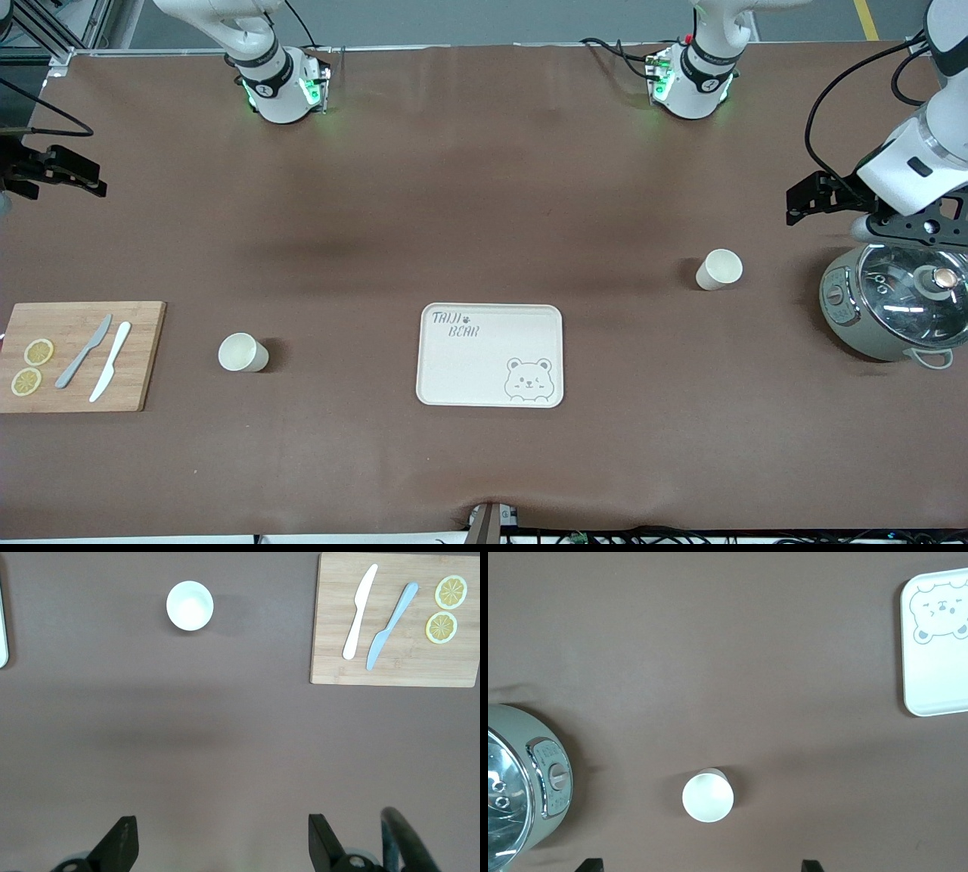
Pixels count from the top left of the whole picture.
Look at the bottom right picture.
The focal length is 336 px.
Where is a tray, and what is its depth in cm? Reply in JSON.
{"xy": [954, 670], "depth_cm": 54.5}
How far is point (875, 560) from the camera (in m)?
0.520
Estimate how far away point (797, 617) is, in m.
0.536
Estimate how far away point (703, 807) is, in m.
0.507
